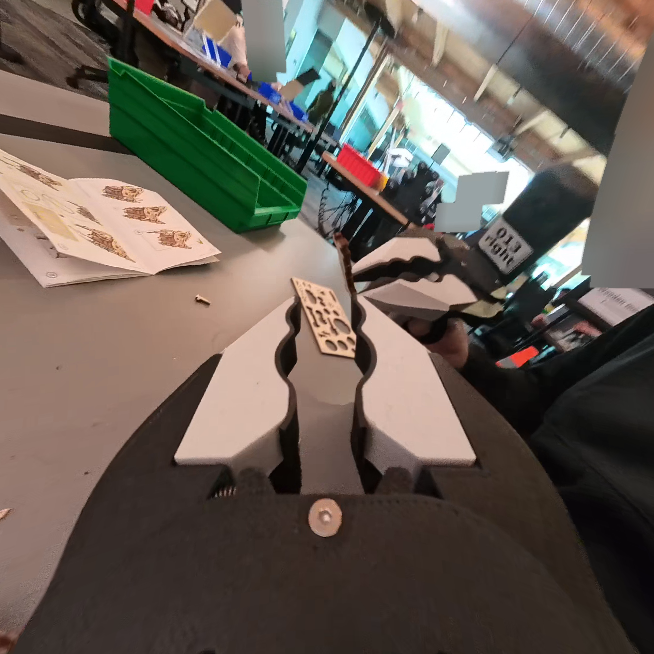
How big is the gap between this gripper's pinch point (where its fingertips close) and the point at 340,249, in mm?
27

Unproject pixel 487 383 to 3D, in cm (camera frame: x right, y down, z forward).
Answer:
(18.8, 6.5, 32.0)

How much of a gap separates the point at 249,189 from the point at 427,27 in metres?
6.183

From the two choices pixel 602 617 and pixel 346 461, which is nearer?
pixel 602 617

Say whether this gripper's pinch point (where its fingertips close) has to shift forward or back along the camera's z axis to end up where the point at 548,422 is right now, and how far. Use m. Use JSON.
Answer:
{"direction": "forward", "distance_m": 0.109}

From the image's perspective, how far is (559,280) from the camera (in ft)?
14.542

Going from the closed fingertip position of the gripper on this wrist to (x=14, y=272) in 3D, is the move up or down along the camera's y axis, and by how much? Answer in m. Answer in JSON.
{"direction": "up", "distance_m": 0.026}

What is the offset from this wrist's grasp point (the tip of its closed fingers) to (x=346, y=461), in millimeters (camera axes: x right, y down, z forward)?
(19, 146, 114)

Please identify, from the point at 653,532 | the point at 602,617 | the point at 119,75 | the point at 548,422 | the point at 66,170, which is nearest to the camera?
the point at 602,617

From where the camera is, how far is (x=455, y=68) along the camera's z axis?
16.047 ft

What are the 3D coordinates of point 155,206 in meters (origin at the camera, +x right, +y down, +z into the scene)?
(-0.222, -0.156, 0.356)

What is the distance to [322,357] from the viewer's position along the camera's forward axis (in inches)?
14.22

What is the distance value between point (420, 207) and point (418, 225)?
14.1 centimetres

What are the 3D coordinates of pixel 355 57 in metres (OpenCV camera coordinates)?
(0.482, -4.562, 4.649)

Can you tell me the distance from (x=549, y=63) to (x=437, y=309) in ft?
14.661

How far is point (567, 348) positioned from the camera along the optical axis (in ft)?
5.560

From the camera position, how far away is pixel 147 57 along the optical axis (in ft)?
6.232

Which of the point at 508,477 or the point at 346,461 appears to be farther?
the point at 346,461

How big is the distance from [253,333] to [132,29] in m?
2.645

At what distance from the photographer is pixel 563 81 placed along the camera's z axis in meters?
2.907

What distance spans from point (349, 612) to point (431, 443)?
3.7 cm

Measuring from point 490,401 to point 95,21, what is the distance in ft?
10.899

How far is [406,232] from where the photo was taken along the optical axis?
8.21 inches

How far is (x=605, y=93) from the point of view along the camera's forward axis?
9.122ft

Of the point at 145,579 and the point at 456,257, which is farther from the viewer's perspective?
the point at 456,257

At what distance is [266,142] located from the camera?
384.1 centimetres

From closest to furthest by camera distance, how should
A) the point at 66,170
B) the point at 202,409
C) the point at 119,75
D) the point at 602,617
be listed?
the point at 602,617, the point at 202,409, the point at 66,170, the point at 119,75
